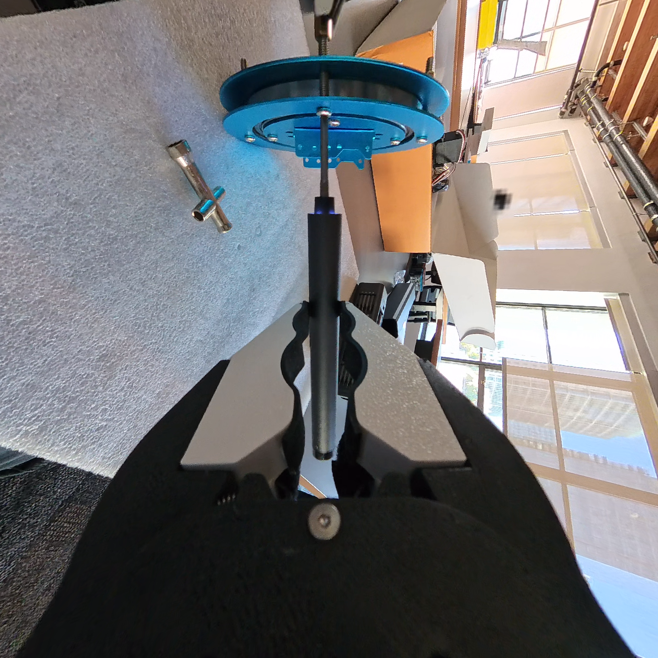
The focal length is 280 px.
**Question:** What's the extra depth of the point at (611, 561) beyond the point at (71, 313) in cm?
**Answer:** 226.5 cm.

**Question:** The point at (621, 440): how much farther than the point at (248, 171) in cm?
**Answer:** 265.6 cm.

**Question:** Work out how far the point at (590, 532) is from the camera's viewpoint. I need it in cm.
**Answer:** 251.4 cm.

